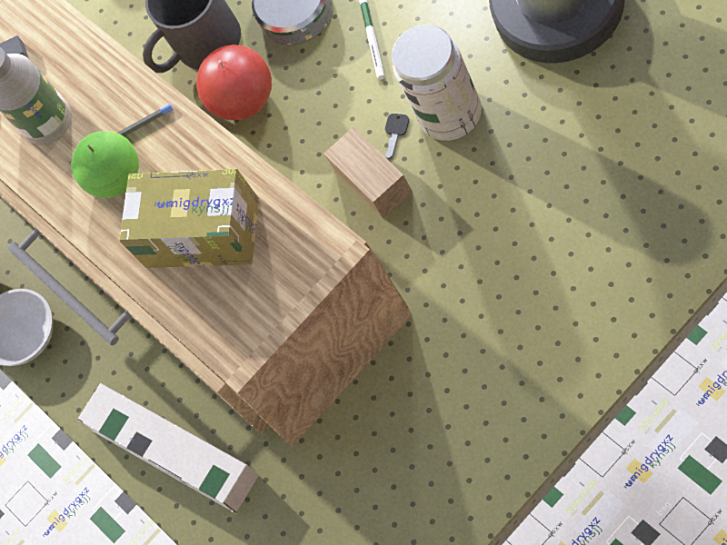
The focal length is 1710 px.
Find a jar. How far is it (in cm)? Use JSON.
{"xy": [436, 82], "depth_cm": 167.5}
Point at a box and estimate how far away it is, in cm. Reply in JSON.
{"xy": [190, 218], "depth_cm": 155.4}
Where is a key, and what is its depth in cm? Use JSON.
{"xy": [395, 130], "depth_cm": 180.1}
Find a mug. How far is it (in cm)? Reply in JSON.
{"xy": [192, 34], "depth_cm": 183.2}
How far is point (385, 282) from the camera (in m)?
1.633
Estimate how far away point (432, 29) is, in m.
1.684
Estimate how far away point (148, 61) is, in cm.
184.7
